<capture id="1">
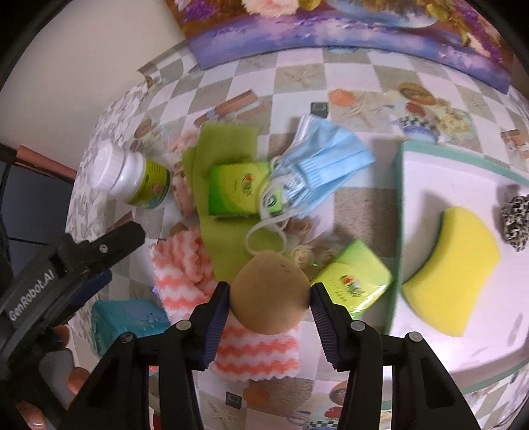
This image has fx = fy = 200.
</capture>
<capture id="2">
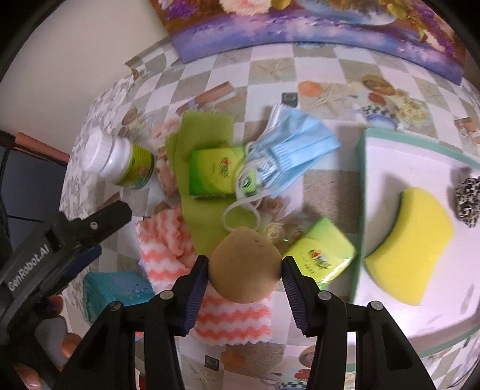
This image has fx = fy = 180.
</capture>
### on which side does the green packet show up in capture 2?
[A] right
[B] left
[A] right

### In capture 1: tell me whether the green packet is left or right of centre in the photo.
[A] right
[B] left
[A] right

